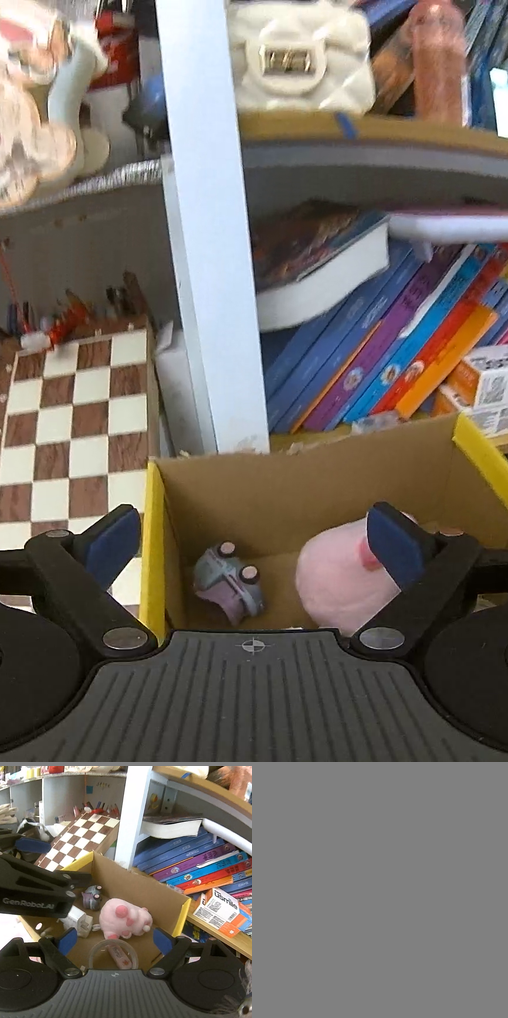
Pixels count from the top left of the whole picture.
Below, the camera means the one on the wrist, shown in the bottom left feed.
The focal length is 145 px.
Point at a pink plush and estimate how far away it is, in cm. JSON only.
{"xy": [123, 919], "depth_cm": 25.9}
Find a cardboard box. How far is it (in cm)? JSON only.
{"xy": [138, 885], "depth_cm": 29.9}
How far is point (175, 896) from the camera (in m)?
0.265
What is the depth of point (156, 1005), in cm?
3.7
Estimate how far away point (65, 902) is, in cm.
9.2
